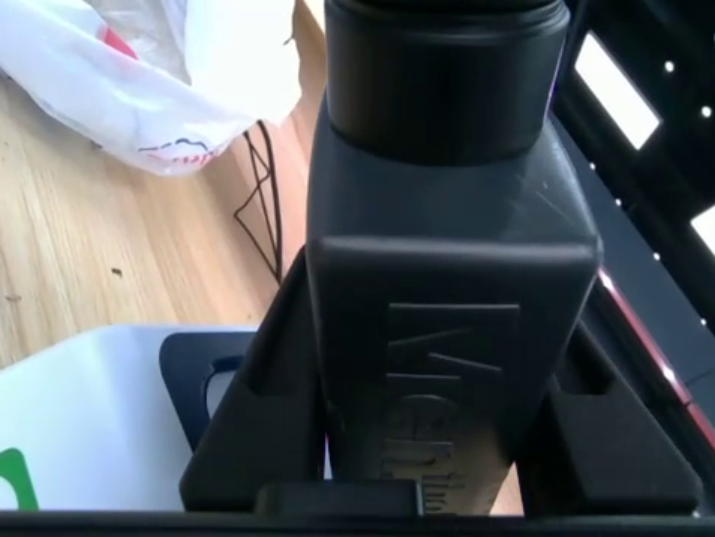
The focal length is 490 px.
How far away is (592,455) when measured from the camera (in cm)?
6.7

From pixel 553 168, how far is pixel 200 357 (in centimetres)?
9.8

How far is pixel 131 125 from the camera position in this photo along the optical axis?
23.4 cm

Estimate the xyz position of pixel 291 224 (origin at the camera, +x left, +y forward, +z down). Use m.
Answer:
(0.074, 0.551, -0.048)

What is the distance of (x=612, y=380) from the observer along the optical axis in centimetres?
7.9

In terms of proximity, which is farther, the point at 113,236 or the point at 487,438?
the point at 113,236

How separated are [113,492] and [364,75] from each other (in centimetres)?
8.9

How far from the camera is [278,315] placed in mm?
94

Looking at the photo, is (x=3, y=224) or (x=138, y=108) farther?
(x=138, y=108)

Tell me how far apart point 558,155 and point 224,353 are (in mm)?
104

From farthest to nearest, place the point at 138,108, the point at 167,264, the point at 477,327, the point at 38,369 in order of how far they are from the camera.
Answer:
the point at 167,264 → the point at 138,108 → the point at 38,369 → the point at 477,327

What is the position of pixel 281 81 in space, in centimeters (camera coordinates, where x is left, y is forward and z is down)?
(5.1, 32.8, -12.4)

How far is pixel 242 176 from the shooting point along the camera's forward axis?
0.550 metres

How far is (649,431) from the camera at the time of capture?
0.230 feet

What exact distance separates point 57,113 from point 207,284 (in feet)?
0.428

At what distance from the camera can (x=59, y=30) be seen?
0.632ft

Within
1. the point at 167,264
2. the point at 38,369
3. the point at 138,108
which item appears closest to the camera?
the point at 38,369

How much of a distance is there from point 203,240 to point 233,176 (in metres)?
0.186

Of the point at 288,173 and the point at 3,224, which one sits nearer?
the point at 3,224

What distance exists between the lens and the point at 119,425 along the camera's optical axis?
9.9cm

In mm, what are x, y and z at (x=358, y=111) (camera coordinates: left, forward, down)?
(0, 59, -19)

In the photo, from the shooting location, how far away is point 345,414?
0.249ft
